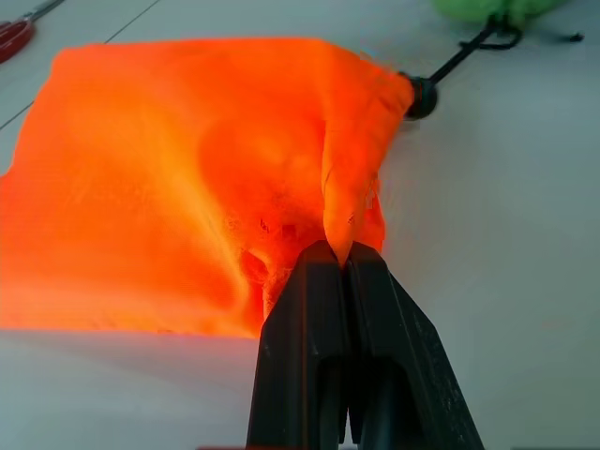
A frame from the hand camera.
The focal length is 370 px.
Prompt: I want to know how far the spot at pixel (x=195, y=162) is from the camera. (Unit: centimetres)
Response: 11.7 centimetres

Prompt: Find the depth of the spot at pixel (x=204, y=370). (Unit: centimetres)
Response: 10.7 centimetres

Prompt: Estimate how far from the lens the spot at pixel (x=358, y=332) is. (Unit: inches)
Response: 2.5 inches

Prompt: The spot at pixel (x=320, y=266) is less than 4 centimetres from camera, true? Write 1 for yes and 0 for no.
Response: 0

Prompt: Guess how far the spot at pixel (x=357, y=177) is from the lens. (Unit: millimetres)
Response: 93 millimetres

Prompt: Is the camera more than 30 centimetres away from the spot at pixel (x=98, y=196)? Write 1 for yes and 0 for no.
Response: 0

